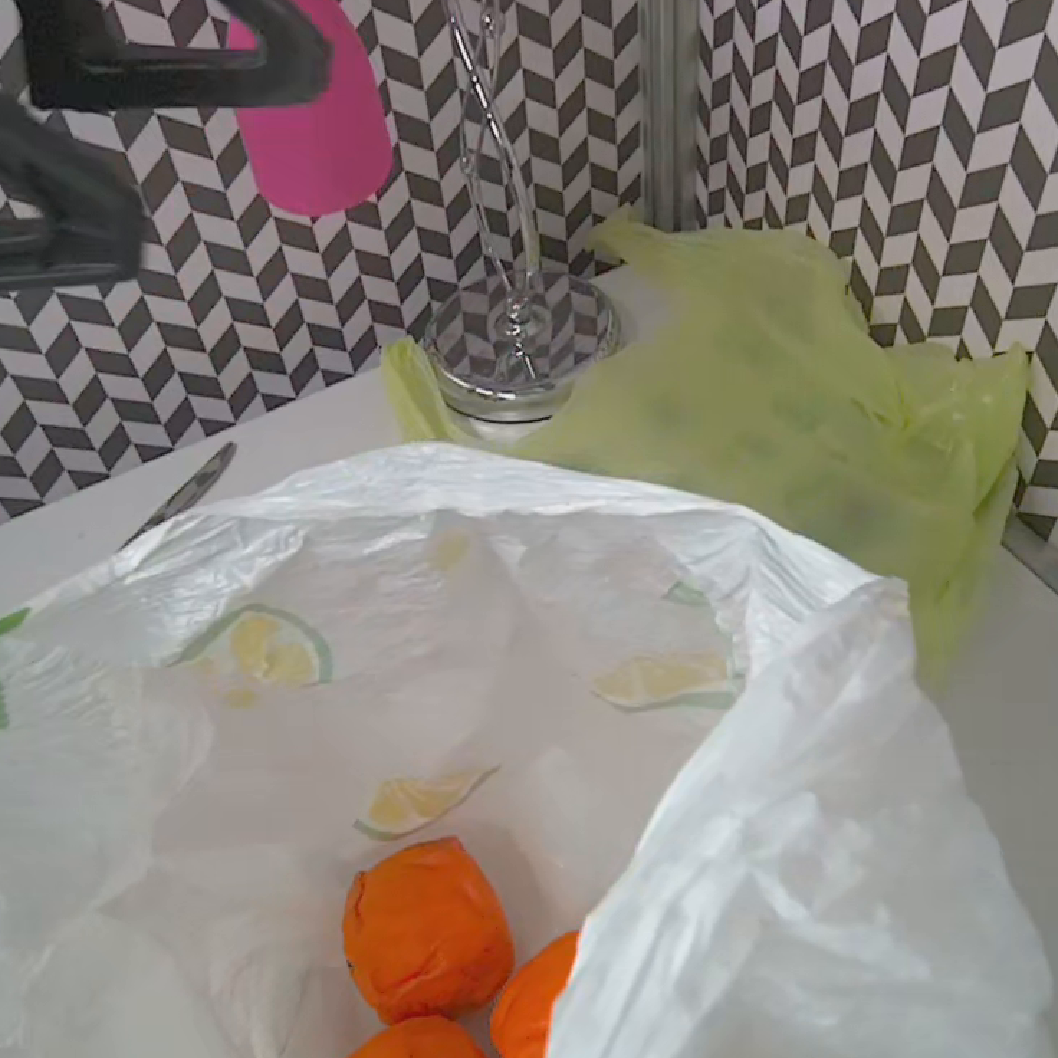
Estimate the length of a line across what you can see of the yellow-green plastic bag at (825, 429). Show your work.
True span ≈ 25.7 cm
Edge pixels: (641, 336), (1004, 521)
Apparent span = √((1004 − 641)² + (521 − 336)²) = 407 px
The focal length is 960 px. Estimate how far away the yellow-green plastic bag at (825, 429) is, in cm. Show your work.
Distance from the camera = focal length × true span ÷ apparent span = 960 × 25.7 ÷ 407 = 60.6 cm
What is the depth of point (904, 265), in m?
0.583
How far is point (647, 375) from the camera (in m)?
0.655
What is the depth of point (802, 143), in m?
0.631
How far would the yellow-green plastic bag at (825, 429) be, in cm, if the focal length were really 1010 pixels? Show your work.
Distance from the camera = focal length × true span ÷ apparent span = 1010 × 25.7 ÷ 407 = 63.8 cm
